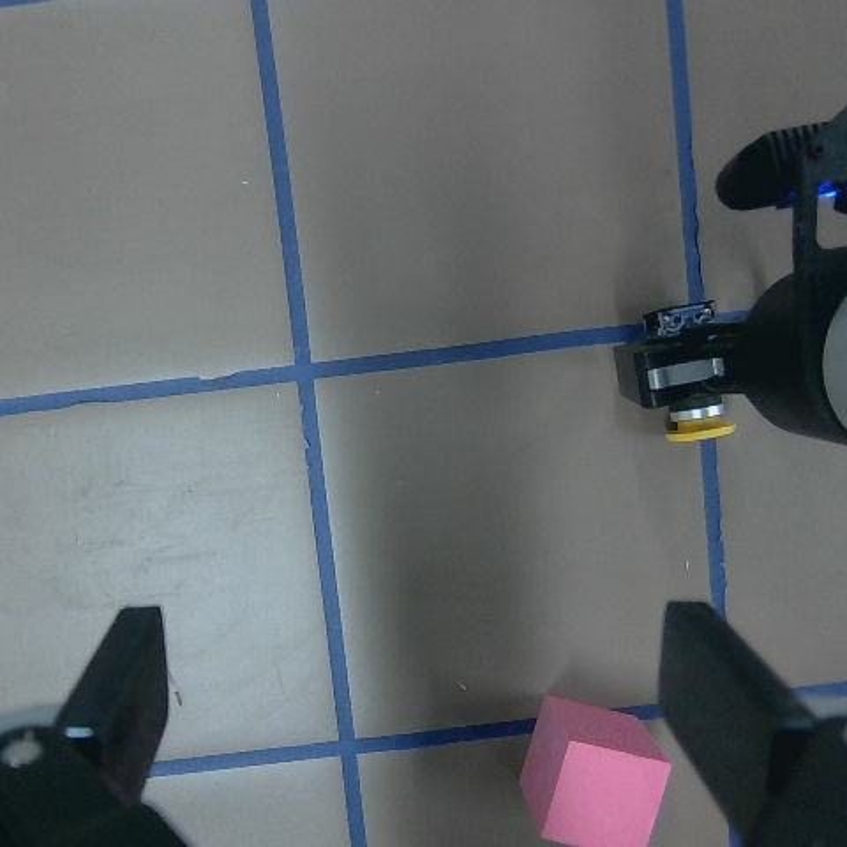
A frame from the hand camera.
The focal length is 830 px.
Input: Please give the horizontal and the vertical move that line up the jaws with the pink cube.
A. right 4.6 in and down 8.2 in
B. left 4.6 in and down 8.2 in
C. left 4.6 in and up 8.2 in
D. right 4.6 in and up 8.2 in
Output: A. right 4.6 in and down 8.2 in
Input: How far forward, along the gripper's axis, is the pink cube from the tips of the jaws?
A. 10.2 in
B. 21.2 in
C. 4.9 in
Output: A. 10.2 in
